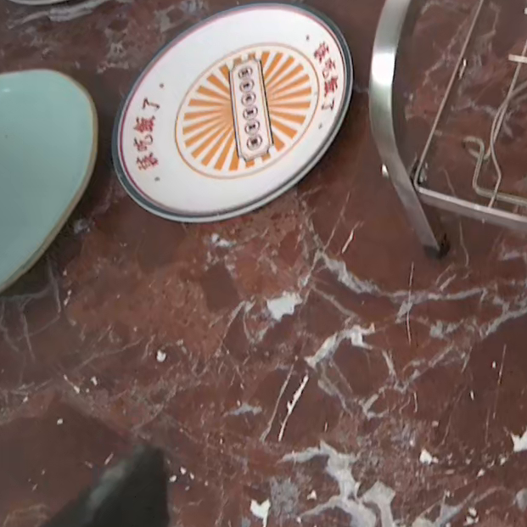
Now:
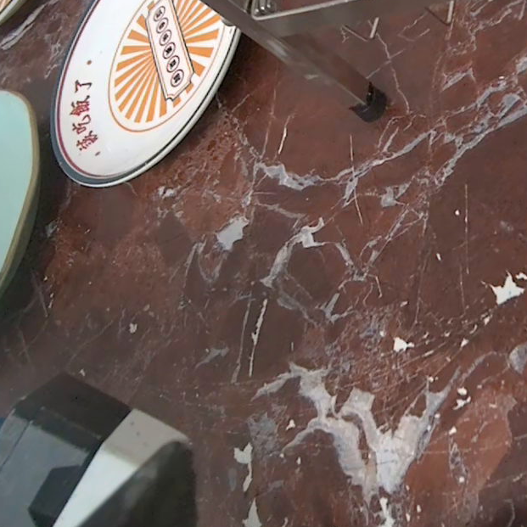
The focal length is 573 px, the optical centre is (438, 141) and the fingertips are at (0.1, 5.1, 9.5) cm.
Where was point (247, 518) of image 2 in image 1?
out of view
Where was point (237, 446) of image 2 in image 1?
[255, 500]
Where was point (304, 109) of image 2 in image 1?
[373, 222]
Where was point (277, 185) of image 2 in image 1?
[335, 279]
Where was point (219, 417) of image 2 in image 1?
[240, 468]
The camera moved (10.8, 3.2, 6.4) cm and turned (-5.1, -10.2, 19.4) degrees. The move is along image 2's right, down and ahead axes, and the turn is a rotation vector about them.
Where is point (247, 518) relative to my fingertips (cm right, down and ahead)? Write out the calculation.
Same point in image 1: out of view, so can't triangulate
Depth ≈ 24.2 cm
Right of the camera ≈ -8.1 cm
Down from the camera ≈ 14.8 cm
From the fingertips = (right, down, depth) - fingertips = (-8.1, 14.8, 24.2) - (0.1, 5.1, 9.5) = (-8.2, 9.7, 14.7) cm
Is that point where the fingertips would close? no
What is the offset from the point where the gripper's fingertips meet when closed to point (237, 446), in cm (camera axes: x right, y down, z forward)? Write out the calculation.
Same point in image 1: (255, 500)
Lens distortion: small
Without the rotation = (255, 500) rotated by (5.1, 10.2, -19.4) degrees = (477, 447)
Disparity in x = 477 - 237 = 240 px
Pixels from centre = 477 - 438 = 39 px
Depth = (focal length * move right - pixels from centre * move ahead) / disparity = (573 * 10.8 - 39 * 6.4) / 240 = (6188.4 - 249.6) / 240 = 5938.8 / 240 = 24.7 cm
Right of the camera ≈ -8.7 cm
Down from the camera ≈ 12.3 cm
From the fingertips = (right, down, depth) - fingertips = (-8.7, 12.3, 24.7) - (0.1, 5.1, 9.5) = (-8.8, 7.2, 15.2) cm
Is that point where the fingertips would close? no
